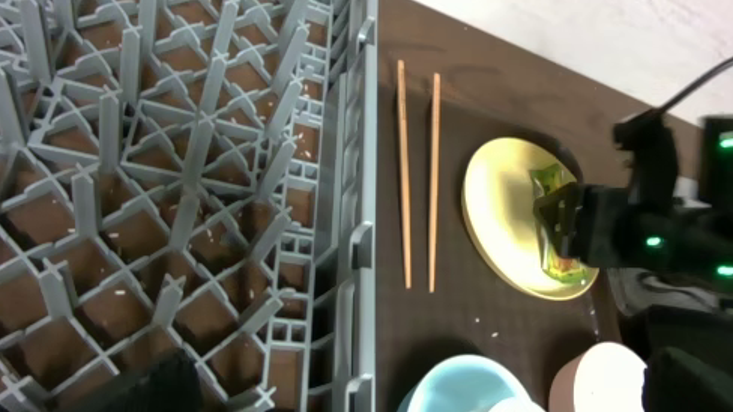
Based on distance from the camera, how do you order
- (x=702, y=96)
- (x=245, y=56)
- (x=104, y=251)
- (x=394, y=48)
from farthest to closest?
(x=702, y=96) > (x=394, y=48) > (x=245, y=56) > (x=104, y=251)

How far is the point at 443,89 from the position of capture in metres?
0.55

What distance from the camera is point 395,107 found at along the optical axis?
50.0cm

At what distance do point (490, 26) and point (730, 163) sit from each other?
40.5cm

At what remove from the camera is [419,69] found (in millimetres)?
550

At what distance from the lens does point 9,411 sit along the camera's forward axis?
277mm

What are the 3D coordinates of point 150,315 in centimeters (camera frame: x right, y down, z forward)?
(-13.6, 6.9, 32.5)

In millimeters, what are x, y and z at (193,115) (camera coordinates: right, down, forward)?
(-134, -71, 394)

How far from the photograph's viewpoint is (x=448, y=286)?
439 mm

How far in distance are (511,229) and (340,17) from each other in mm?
272

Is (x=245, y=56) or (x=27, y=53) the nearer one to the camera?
(x=27, y=53)

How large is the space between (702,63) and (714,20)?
0.08 m

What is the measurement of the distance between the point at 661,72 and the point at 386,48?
0.45 m

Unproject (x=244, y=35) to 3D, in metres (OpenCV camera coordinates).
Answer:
(-0.109, -0.154, 0.450)

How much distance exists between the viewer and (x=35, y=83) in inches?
14.03

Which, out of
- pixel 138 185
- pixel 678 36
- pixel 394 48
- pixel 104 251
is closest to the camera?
pixel 104 251

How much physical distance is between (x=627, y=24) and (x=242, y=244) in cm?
57.2

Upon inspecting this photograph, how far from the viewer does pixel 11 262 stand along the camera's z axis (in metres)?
0.30

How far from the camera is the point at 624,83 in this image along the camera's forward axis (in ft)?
2.33

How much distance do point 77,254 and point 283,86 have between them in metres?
0.20

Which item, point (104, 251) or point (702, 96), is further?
point (702, 96)

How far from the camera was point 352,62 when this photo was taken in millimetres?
414

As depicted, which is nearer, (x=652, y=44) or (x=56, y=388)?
(x=56, y=388)
